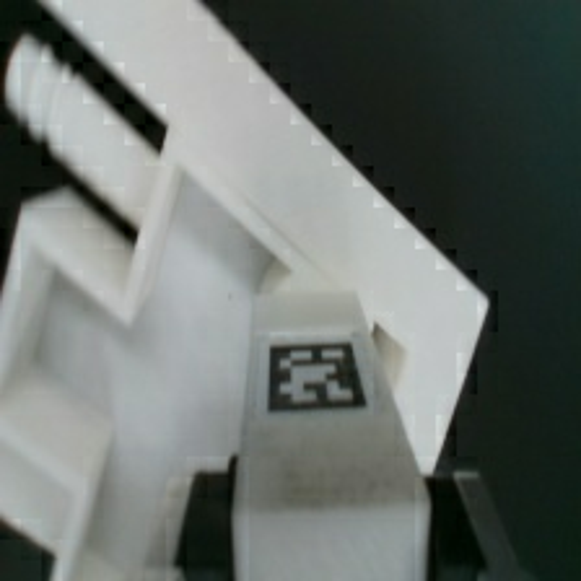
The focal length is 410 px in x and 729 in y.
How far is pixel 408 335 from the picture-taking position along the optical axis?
129mm

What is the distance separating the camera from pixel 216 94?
0.115 metres

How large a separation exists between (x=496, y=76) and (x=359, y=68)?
0.051 m

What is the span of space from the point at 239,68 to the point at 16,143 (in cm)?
8.2

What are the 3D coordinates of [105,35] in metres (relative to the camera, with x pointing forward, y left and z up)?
(0.109, 0.050, 0.037)

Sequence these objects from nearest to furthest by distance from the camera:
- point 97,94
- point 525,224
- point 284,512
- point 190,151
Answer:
point 284,512
point 190,151
point 97,94
point 525,224

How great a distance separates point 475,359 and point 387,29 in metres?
0.080

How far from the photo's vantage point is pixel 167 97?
0.113 meters

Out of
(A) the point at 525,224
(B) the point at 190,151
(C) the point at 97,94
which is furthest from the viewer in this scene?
(A) the point at 525,224

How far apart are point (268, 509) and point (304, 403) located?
0.057ft

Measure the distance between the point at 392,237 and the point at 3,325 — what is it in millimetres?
118

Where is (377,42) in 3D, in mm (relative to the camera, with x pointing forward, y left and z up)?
(145, -29, 48)

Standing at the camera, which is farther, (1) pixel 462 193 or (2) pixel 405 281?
(1) pixel 462 193

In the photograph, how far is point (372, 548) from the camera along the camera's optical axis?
0.064 meters

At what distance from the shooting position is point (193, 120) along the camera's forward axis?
0.116 metres

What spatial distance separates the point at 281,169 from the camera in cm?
11.9

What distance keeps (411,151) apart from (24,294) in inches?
5.17

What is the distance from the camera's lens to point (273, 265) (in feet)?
0.481

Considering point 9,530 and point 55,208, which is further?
point 9,530

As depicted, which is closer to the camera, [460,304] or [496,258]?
[460,304]

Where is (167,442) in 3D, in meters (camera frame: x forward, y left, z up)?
(0.156, 0.048, -0.033)

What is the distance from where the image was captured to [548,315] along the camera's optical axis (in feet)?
0.539

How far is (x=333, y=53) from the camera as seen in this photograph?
14.4cm
